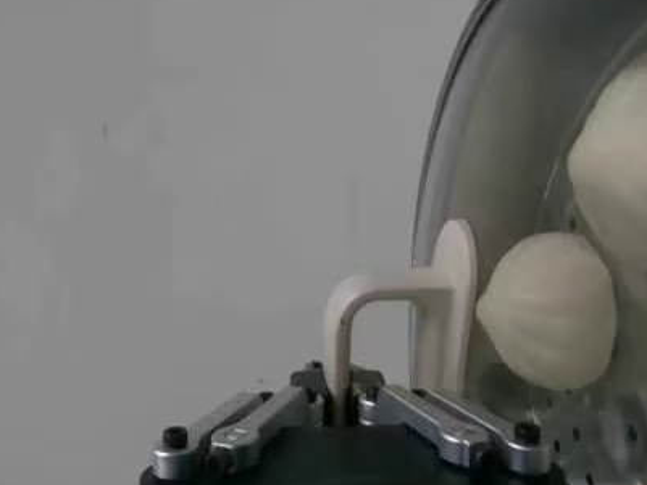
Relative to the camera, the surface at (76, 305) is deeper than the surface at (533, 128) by 0.210 m.
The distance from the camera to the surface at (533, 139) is 0.272 m.
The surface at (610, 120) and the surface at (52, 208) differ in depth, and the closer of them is the surface at (610, 120).
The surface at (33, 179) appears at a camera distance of 0.455 m.
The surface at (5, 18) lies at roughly 0.435 m from the camera.
